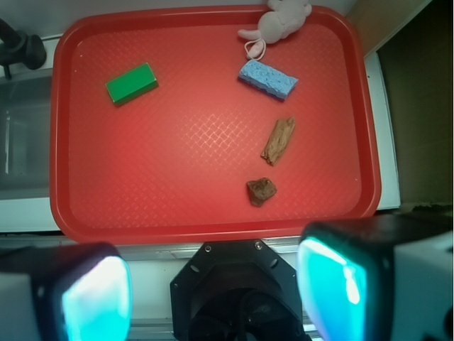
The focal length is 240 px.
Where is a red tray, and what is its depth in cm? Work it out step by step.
Pixel: (213, 220)
Edges: (51, 132), (371, 115)
Span in the image = √((371 − 51)² + (132 − 115)²) = 320 px
Real span ≈ 41.3 cm
Depth = focal length × real span / span in the image = 240 × 41.3 / 320 = 31.0 cm
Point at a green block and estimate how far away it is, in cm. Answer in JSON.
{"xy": [132, 82], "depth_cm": 29.5}
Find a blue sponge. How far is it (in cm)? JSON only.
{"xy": [267, 78], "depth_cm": 28.9}
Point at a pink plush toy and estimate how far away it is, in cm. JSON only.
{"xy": [278, 21], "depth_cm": 28.5}
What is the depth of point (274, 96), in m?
0.306
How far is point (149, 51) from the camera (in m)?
0.308
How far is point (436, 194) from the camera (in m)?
0.256
